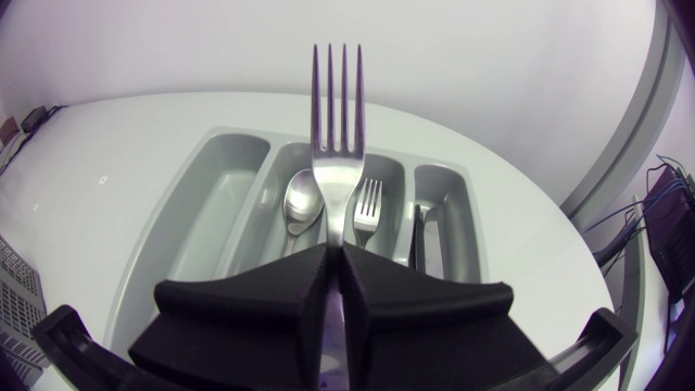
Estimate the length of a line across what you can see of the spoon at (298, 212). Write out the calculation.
Actual size ≈ 3.5 cm
Edge pixels: (283, 212), (319, 212)
Size in pixels = 319 − 283 = 36 px
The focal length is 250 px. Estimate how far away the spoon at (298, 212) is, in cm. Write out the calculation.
Depth = focal length × actual size ÷ size in pixels = 250 × 3.5 ÷ 36 = 24.3 cm
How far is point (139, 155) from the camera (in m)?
0.29
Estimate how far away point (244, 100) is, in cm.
40.6
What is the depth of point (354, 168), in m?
0.10
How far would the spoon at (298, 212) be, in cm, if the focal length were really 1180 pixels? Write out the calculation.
Depth = focal length × actual size ÷ size in pixels = 1180 × 3.5 ÷ 36 = 114.7 cm
